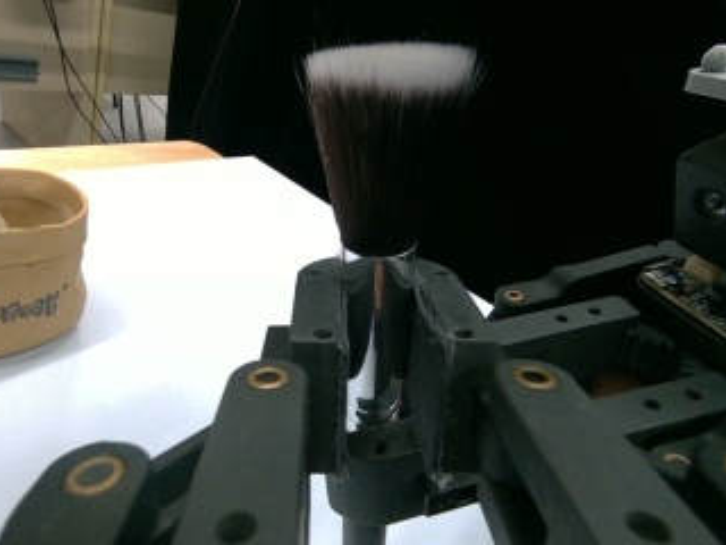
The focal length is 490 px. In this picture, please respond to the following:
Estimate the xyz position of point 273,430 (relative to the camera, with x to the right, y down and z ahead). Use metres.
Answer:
(-0.011, 0.019, 0.060)

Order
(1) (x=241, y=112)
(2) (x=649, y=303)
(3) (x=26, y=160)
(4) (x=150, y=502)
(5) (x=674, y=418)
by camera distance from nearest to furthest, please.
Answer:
(4) (x=150, y=502) < (5) (x=674, y=418) < (2) (x=649, y=303) < (3) (x=26, y=160) < (1) (x=241, y=112)

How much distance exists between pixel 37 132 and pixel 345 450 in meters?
2.03

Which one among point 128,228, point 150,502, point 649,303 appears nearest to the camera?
point 150,502

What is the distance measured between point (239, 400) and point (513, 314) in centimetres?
10.1

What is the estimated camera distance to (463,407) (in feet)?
0.27

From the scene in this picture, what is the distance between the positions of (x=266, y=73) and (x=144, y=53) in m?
0.47

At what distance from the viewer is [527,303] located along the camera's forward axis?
147 mm

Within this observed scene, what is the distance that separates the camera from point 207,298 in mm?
340

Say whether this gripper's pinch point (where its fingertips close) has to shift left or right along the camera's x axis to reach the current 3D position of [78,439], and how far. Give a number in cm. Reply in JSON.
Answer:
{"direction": "left", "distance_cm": 13.3}

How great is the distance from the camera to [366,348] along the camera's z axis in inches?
3.76

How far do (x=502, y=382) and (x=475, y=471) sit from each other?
2.0cm

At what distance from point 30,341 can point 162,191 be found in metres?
0.24

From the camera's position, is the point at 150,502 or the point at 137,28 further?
the point at 137,28

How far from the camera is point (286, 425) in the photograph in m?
0.06

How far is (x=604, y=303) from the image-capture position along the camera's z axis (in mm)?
144

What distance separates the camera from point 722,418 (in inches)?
4.32

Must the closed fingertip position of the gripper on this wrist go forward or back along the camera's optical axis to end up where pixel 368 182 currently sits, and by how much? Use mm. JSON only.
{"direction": "back", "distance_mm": 30}

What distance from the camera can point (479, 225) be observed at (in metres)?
1.11

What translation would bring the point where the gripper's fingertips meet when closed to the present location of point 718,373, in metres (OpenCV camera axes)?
(0.081, 0.016, 0.006)

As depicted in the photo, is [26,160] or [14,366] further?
[26,160]

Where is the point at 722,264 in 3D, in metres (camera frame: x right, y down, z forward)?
(0.093, -0.002, 0.135)

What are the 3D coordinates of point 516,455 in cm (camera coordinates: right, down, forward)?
(2.0, 2.4, 6.5)

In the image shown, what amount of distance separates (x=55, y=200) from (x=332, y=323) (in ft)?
0.82

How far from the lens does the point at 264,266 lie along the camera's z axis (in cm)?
40.2

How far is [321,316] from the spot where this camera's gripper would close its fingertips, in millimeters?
32

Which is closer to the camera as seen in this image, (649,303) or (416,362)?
(416,362)
